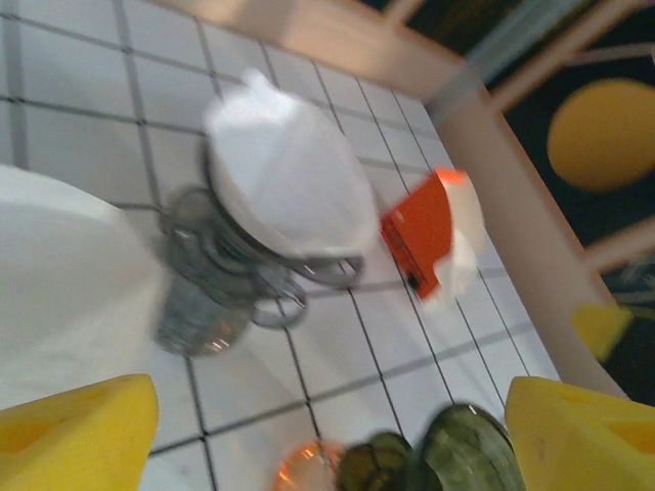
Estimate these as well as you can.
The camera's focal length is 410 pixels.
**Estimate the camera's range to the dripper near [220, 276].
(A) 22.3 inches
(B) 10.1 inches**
(B) 10.1 inches

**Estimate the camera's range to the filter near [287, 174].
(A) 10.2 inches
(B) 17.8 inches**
(A) 10.2 inches

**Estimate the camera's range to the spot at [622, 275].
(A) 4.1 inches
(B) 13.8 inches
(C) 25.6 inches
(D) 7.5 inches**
(C) 25.6 inches

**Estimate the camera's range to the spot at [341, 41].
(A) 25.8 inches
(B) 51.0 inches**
(A) 25.8 inches

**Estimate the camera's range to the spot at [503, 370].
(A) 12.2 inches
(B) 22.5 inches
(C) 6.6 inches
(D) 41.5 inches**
(B) 22.5 inches

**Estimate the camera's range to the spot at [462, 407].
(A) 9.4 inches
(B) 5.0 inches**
(A) 9.4 inches

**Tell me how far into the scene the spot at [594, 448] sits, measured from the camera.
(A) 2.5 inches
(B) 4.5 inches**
(A) 2.5 inches

